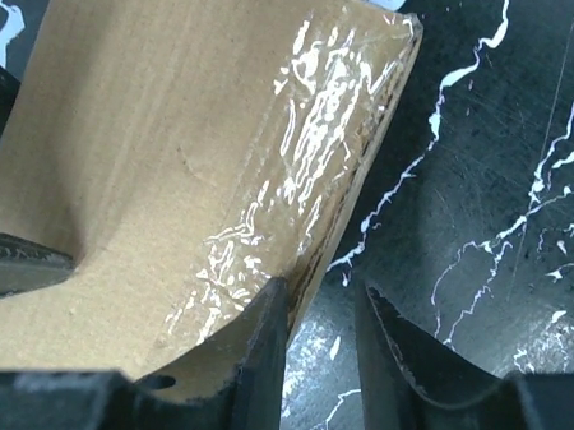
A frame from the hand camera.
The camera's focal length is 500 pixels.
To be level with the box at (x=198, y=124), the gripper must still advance 27 millimetres.
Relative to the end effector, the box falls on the left.
